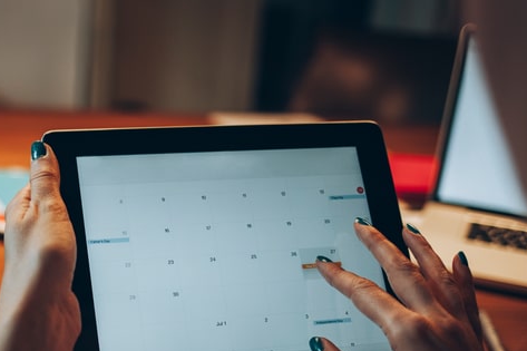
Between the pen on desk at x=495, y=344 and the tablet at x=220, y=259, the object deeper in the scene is the pen on desk.
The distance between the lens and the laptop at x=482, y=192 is 101 cm.
